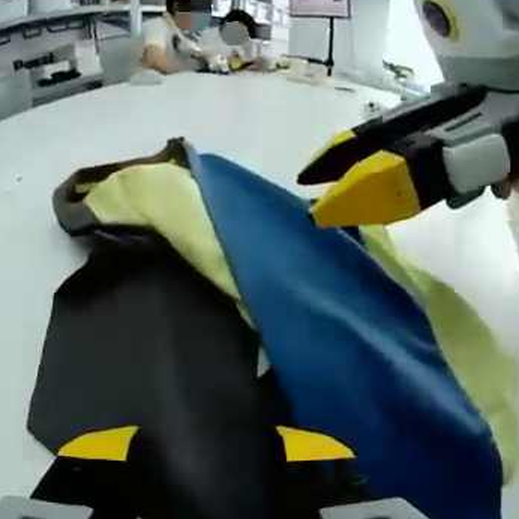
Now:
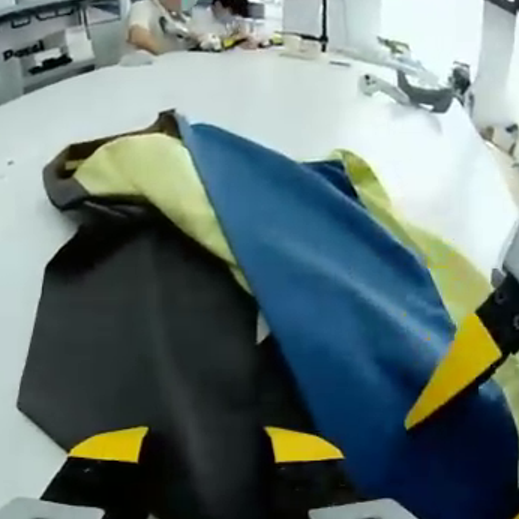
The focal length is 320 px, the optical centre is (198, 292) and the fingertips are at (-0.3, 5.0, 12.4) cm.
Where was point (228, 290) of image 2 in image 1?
[233, 325]
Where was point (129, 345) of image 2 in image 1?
[138, 375]
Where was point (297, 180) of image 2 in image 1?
[301, 217]
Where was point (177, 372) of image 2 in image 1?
[183, 401]
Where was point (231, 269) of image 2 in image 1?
[237, 305]
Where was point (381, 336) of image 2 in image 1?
[375, 371]
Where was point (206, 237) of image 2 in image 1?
[213, 273]
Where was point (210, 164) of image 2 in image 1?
[218, 197]
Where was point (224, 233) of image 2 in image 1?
[231, 269]
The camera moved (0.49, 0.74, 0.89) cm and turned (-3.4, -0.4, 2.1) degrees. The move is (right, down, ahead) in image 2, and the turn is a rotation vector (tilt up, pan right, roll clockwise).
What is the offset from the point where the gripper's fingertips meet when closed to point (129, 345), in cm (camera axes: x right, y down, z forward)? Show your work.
Match in image 1: (138, 375)
Lens distortion: too large to triangulate
Depth by eye ≈ 15.0 cm
Right of the camera = (x - centre x) × depth / focal length = (129 - 198) × 15.0 / 320 = -3.2 cm
Down from the camera = (y - centre y) × depth / focal length = (345 - 292) × 15.0 / 320 = 2.5 cm
Offset = (right, down, depth) - fingertips = (-3.2, 2.5, 15.0) - (-0.3, 5.0, 12.4) = (-2.9, -2.5, 2.6) cm
If I closed now, would that point be between the fingertips? no
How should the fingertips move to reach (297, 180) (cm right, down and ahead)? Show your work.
Match in image 1: (301, 217)
Lens distortion: too large to triangulate
Depth by eye ≈ 20.4 cm
Right of the camera ≈ 6.9 cm
Down from the camera ≈ -7.7 cm
Offset = (right, down, depth) - fingertips = (6.9, -7.7, 20.4) - (-0.3, 5.0, 12.4) = (7.2, -12.7, 8.0) cm
If I closed now, would that point be between the fingertips? no
